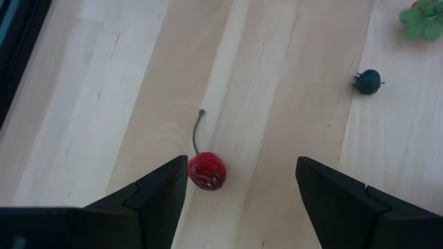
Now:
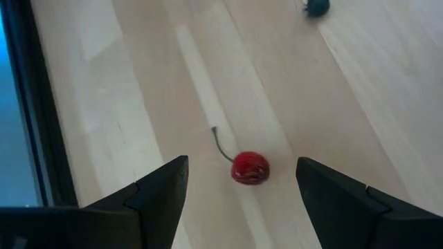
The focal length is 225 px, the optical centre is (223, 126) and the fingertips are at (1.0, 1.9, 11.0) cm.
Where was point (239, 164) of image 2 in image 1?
[200, 162]
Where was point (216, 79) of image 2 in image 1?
[237, 72]
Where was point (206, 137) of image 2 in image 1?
[189, 114]
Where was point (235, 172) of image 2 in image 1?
[192, 166]
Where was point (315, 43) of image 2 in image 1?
[340, 112]
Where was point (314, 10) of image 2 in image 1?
[362, 85]
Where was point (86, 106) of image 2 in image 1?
out of view
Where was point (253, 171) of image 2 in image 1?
[207, 177]
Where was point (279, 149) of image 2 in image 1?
[244, 168]
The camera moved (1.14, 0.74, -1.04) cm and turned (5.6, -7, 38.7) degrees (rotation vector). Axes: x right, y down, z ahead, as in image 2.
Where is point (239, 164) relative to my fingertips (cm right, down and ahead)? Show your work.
Match in image 1: (200, 162)
Lens distortion: small
Corrected for the turn = (200, 162) rotated by (-5.6, 7, -38.7) degrees = (261, 181)
Shift in x = 261 - 239 = 22 px
Pixels from centre = 261 - 223 = 38 px
Depth = (focal length * move right - pixels from centre * move ahead) / shift = (225 * 1.14 - 38 * (-1.04)) / 22 = (256.5 - (-39.52)) / 22 = 296.02 / 22 = 13.5 cm
Right of the camera = (x - centre x) * depth / focal length = (239 - 223) * 13.5 / 225 = 1.0 cm
Down from the camera = (y - centre y) * depth / focal length = (164 - 126) * 13.5 / 225 = 2.3 cm
From the fingertips = (right, down, depth) - fingertips = (1.0, 2.3, 13.5) - (1.0, 1.9, 11.0) = (0.0, 0.4, 2.5) cm
If I closed now, would that point be between the fingertips? no
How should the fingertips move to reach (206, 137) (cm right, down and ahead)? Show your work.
Match in image 1: (189, 114)
Lens distortion: small
Corrected for the turn = (189, 114) rotated by (-5.6, 7, -38.7) degrees = (222, 149)
Shift in x = 222 - 206 = 16 px
Pixels from centre = 222 - 223 = -1 px
Depth = (focal length * move right - pixels from centre * move ahead) / shift = (225 * 1.14 - (-1) * (-1.04)) / 16 = (256.5 - 1.04) / 16 = 255.46 / 16 = 16.0 cm
Right of the camera = (x - centre x) * depth / focal length = (206 - 223) * 16.0 / 225 = -1.2 cm
Down from the camera = (y - centre y) * depth / focal length = (137 - 126) * 16.0 / 225 = 0.8 cm
From the fingertips = (right, down, depth) - fingertips = (-1.2, 0.8, 16.0) - (1.0, 1.9, 11.0) = (-2.2, -1.1, 5.0) cm
If I closed now, would that point be between the fingertips? no
